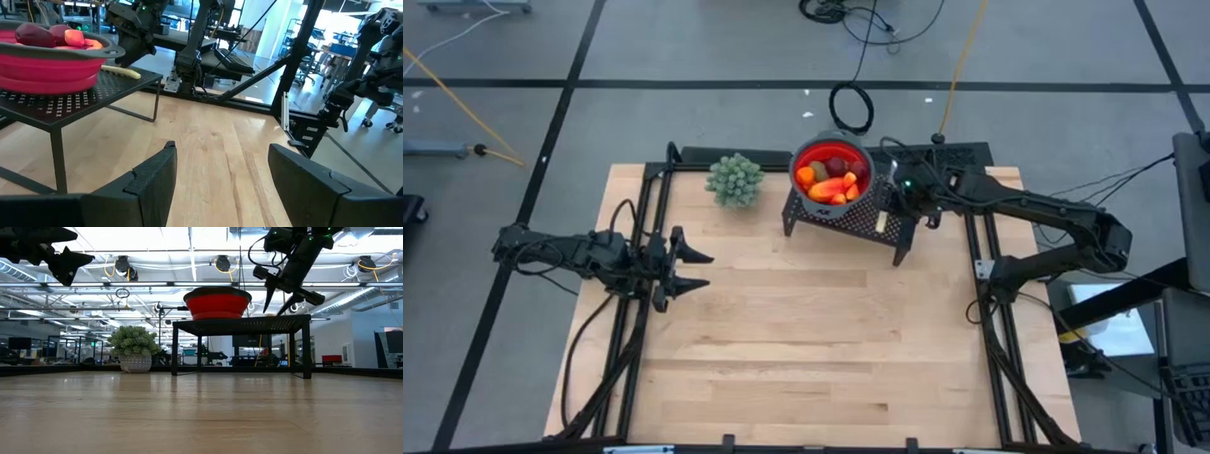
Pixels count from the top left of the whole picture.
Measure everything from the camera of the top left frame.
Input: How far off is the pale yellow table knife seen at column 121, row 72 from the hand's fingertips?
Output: 412 mm
